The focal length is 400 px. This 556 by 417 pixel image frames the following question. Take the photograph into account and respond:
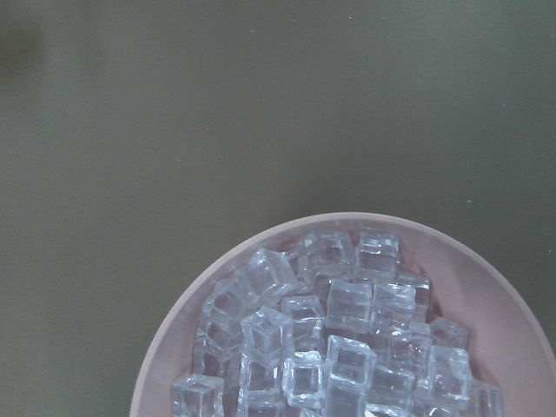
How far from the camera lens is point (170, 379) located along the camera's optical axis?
208mm

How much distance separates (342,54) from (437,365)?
22.1 centimetres

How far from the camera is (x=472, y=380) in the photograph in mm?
217

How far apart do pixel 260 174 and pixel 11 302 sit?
0.623 feet

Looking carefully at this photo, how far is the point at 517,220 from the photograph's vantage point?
0.296 metres

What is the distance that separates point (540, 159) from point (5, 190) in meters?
0.387

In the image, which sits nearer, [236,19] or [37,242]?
[37,242]

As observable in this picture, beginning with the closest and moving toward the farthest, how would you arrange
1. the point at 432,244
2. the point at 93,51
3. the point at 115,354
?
the point at 432,244
the point at 115,354
the point at 93,51

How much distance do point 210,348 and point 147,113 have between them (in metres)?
0.171

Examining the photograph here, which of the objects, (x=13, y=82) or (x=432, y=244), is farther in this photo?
(x=13, y=82)

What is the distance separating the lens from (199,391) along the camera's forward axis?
0.208 m

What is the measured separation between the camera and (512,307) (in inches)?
7.65

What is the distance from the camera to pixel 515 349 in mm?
206

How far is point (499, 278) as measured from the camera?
7.49 inches

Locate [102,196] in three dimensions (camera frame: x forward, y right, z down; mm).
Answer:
(283, -123, -10)

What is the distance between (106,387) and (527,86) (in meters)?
0.374

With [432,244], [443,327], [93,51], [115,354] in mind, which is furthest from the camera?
[93,51]

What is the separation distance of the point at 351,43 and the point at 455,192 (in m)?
0.136

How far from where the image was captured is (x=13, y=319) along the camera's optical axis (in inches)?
10.66

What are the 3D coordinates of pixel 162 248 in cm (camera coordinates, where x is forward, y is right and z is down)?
(28.1, -8.1, 2.6)

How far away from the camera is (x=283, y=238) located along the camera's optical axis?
204mm

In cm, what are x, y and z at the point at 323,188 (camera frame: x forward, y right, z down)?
(29.2, 3.3, -1.6)

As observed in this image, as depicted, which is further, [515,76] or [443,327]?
[515,76]
